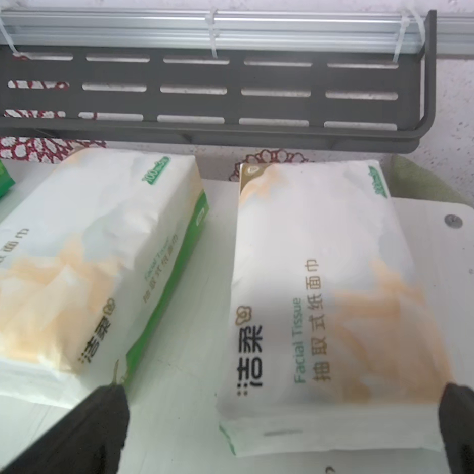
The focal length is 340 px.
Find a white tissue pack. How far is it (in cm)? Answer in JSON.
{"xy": [39, 320], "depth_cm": 13.6}
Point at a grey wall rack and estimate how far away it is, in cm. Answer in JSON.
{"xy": [339, 101], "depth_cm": 35.6}
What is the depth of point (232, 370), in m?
0.12
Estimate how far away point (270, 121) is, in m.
0.36
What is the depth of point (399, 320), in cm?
13.1
